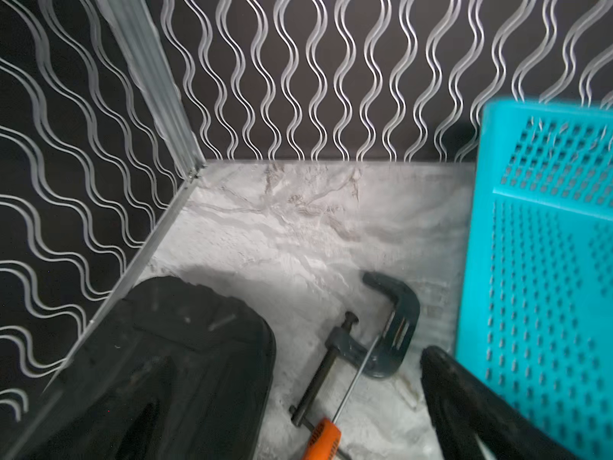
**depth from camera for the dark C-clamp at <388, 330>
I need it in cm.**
Approximately 23.5 centimetres

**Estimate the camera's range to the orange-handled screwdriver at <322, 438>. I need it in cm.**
Approximately 18.1 centimetres

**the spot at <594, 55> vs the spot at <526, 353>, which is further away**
The spot at <594, 55>

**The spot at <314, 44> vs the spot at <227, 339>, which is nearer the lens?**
The spot at <227, 339>

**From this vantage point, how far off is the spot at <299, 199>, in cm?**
Approximately 37.8 centimetres

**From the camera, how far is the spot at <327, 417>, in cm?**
Approximately 20.7 centimetres

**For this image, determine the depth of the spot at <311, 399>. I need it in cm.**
Approximately 20.3 centimetres

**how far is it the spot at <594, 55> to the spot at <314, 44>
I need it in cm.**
Approximately 36.2 centimetres

